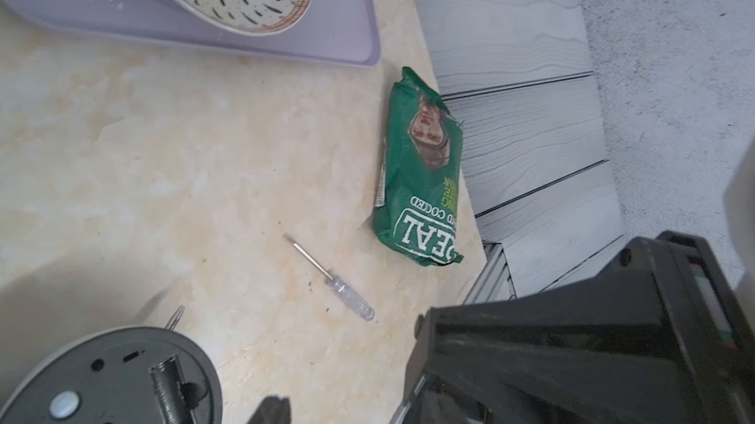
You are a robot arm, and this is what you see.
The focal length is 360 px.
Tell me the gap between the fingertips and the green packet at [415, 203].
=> 37.8 cm.
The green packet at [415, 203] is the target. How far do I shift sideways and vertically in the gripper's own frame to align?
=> Right by 8.9 cm, down by 12.6 cm.
